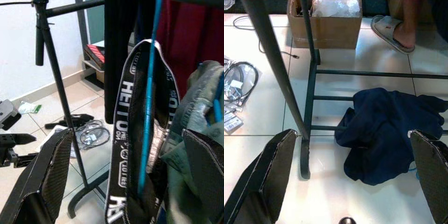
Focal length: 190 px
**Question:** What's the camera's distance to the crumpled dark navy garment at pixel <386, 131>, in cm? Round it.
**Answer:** I'd say 64 centimeters.

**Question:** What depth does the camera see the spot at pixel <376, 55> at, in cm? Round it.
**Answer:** It's about 90 centimeters away.

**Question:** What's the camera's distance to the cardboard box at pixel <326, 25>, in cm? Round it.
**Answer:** 79 centimeters.

